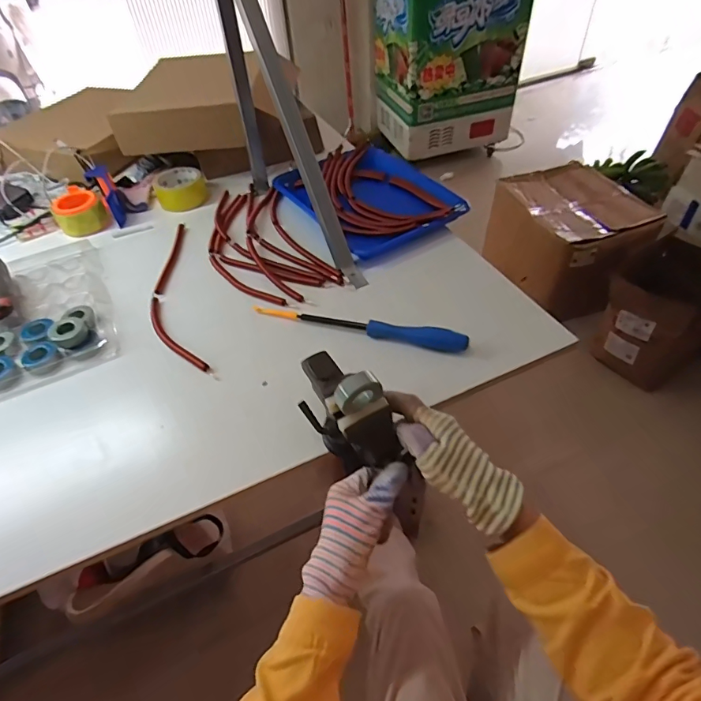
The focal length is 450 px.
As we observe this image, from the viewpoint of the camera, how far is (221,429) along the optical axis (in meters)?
0.566

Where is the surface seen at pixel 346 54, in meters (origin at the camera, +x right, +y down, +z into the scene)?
(-0.022, -1.495, 2.262)

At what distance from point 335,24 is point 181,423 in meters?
2.337

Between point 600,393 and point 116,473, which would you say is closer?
point 116,473

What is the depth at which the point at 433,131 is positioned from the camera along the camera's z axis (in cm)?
219.2

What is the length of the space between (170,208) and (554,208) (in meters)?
1.264

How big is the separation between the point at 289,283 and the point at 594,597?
0.541 metres

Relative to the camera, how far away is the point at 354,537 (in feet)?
1.301

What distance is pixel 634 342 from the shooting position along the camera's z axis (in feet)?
4.526

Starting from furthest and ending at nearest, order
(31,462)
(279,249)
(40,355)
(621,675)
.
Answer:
1. (279,249)
2. (40,355)
3. (31,462)
4. (621,675)

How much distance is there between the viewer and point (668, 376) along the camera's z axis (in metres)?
1.421

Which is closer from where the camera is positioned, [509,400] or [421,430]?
[421,430]

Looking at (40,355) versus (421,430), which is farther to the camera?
(40,355)

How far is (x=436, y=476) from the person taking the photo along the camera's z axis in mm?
393

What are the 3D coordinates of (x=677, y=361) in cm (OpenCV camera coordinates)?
(103.1, 3.4, 141.0)

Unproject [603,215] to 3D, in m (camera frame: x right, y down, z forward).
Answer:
(0.917, -0.488, 1.622)

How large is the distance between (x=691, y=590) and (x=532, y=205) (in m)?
1.297

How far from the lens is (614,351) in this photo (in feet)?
4.700

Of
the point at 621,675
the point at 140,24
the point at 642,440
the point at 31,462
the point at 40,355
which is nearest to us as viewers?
the point at 621,675

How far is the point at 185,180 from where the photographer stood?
898mm

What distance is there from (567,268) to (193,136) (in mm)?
1157

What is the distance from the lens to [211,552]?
965mm

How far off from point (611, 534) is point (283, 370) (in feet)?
4.578
